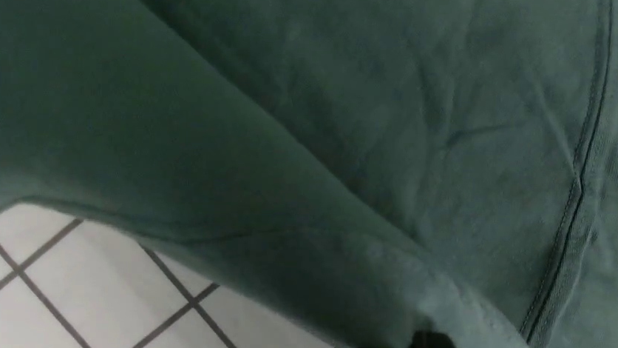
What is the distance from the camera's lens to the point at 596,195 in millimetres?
237

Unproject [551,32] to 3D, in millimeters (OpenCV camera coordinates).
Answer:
(86, -50, 234)

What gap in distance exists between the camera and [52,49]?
0.719ft

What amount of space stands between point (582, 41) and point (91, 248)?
18.8 cm

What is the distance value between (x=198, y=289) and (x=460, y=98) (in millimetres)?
116

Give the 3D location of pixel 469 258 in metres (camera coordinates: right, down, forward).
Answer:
(0.058, 0.031, 0.240)

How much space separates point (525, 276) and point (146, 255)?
13.7 centimetres

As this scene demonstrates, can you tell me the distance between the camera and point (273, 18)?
0.236m

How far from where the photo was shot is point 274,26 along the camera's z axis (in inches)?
9.31

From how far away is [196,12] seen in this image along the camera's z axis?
0.236m

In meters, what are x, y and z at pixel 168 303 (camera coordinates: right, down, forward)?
(-0.050, 0.047, 0.246)

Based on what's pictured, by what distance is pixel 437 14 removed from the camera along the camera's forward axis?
23.5 cm

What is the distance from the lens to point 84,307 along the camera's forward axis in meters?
0.247

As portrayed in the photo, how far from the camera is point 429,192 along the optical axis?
24.0 cm

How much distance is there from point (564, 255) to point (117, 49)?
0.168 metres

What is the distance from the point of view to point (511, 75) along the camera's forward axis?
235 mm

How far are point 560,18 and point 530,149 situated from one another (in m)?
0.047

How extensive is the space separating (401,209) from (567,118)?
0.068m
